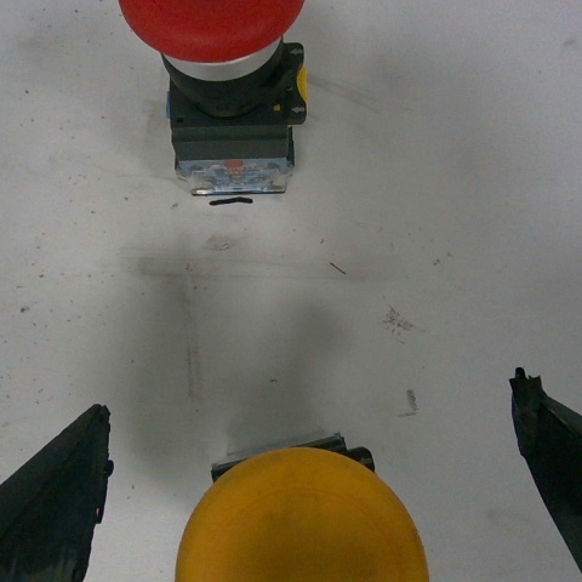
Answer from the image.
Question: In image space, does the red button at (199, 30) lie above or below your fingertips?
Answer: Above.

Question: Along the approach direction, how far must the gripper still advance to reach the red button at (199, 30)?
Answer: 3.1 centimetres.

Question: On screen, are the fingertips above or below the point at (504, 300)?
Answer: Below.

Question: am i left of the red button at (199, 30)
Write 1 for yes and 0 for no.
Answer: 0

